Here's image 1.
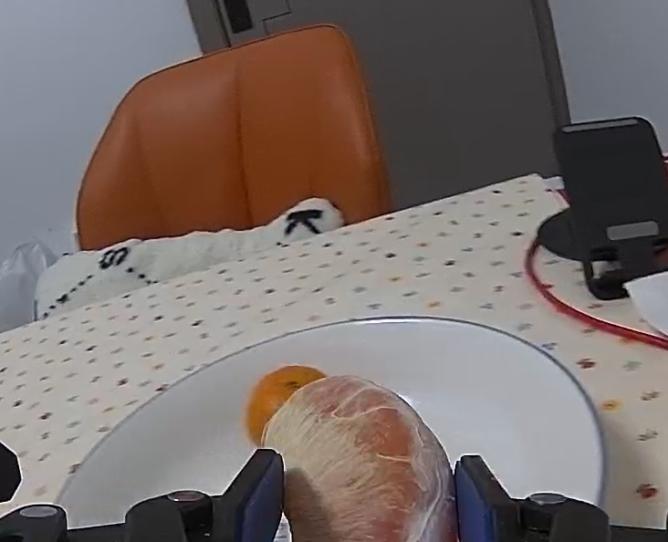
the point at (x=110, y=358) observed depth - 45.0cm
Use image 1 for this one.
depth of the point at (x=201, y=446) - 29.0cm
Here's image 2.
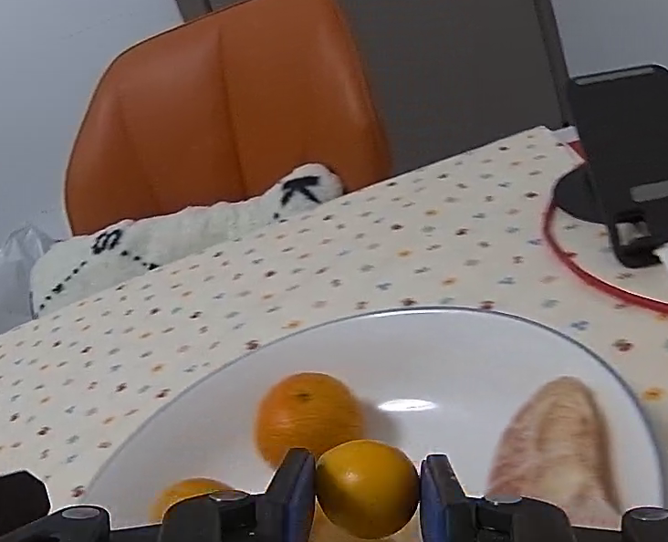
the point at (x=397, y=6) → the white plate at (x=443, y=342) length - 148.8cm
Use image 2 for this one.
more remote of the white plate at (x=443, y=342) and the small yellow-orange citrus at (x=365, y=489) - The white plate
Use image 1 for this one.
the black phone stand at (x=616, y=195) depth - 36.1cm
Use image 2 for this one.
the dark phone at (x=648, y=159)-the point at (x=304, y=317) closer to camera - The dark phone at (x=648, y=159)
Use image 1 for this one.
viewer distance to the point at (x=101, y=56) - 161.1cm
